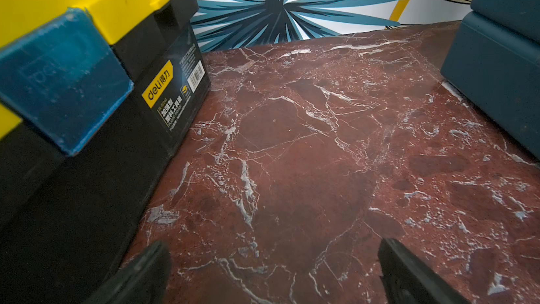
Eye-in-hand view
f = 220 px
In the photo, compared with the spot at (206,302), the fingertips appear higher.
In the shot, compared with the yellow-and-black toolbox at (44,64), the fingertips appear lower.
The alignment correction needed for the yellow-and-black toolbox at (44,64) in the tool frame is 0.12 m left and 0.06 m up.
